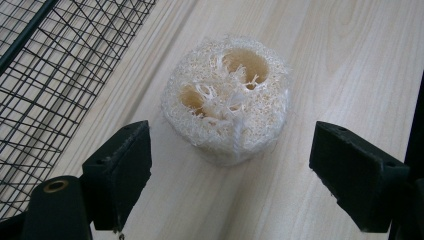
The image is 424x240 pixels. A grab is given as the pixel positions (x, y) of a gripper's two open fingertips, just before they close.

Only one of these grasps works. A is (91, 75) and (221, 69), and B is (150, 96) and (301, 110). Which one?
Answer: B

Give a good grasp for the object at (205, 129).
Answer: [[150, 103], [300, 102]]

